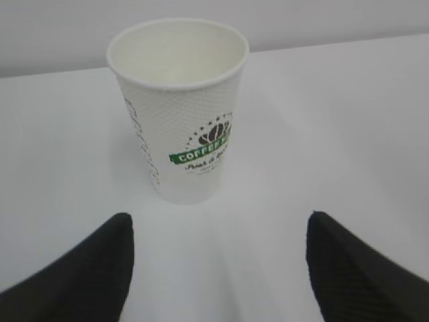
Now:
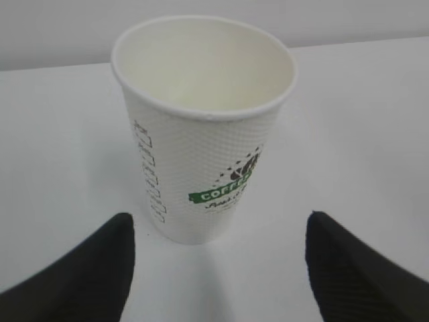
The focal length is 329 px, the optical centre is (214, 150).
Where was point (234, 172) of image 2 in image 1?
[201, 137]
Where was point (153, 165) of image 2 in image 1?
[141, 131]
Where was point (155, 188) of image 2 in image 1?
[146, 152]
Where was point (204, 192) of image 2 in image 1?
[180, 153]
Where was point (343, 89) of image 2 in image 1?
[346, 82]
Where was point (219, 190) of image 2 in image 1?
[192, 152]
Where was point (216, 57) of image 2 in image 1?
[200, 51]
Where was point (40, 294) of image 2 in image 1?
on the gripper
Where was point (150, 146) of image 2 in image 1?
[135, 115]
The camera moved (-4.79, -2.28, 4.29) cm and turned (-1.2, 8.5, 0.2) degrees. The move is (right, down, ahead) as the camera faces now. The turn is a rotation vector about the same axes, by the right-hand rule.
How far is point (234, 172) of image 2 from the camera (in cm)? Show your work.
Same point in image 1: (201, 137)
Lens distortion: small
With the camera's turn undone = (201, 137) rotated by (1.2, -8.5, -0.2) degrees = (151, 130)
Disparity in x = 151 - 234 = -83 px
Pixels from centre = 151 - 214 = -63 px
Depth = (focal length · move right - pixels from centre · move ahead) / disparity = (329 · (-4.79) - (-63) · 4.29) / (-83) = (-1575.91 - (-270.27)) / (-83) = -1305.64 / (-83) = 15.7 cm
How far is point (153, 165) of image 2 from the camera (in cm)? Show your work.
Same point in image 1: (141, 131)
Lens distortion: small
With the camera's turn undone = (141, 131) rotated by (1.2, -8.5, -0.2) degrees = (87, 123)
Disparity in x = 87 - 153 = -66 px
Pixels from centre = 87 - 214 = -127 px
Depth = (focal length · move right - pixels from centre · move ahead) / disparity = (329 · (-4.79) - (-127) · 4.29) / (-66) = (-1575.91 - (-544.83)) / (-66) = -1031.08 / (-66) = 15.6 cm
